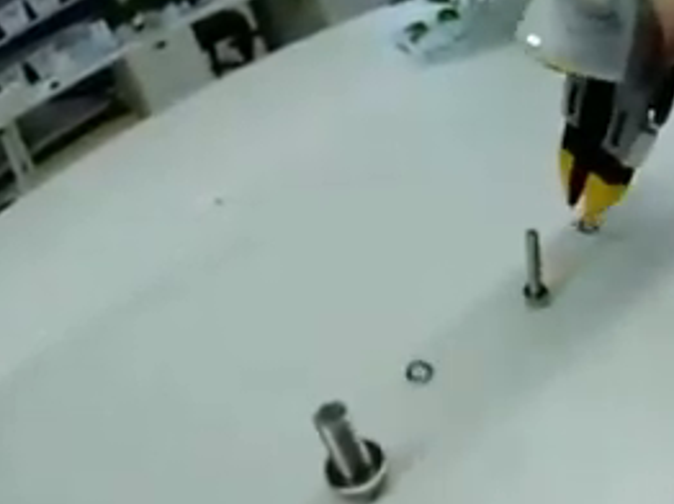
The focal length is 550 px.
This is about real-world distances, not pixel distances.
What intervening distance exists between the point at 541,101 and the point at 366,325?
0.441m

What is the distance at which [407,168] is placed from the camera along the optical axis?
0.606 meters

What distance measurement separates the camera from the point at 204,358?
1.451 ft

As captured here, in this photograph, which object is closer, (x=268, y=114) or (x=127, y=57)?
(x=268, y=114)

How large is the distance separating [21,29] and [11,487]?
6.006 metres

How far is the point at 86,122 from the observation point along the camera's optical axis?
4.386 m

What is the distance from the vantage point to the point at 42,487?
14.48 inches

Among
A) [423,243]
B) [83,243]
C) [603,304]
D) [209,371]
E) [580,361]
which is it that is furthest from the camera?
[83,243]

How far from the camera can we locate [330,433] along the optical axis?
275 mm

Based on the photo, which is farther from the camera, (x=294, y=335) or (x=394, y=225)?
(x=394, y=225)

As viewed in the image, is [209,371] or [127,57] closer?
[209,371]

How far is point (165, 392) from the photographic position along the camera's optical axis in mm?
421

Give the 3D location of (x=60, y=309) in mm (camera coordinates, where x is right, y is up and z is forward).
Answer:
(-331, -60, 593)

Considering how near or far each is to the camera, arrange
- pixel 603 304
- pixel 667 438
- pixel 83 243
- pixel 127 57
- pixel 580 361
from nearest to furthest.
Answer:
pixel 667 438 → pixel 580 361 → pixel 603 304 → pixel 83 243 → pixel 127 57

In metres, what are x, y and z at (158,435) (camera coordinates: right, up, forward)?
(-0.137, -0.139, 0.384)

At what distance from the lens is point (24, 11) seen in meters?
4.777

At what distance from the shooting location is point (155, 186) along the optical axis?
0.807 meters

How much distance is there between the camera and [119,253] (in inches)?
25.91

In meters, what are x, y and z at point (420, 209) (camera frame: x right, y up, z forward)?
(0.082, 0.043, 0.530)

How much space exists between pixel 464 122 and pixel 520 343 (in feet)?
1.263

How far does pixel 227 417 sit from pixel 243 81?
0.937 meters

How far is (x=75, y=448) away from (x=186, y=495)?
0.134m

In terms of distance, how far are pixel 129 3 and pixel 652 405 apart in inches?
167.92
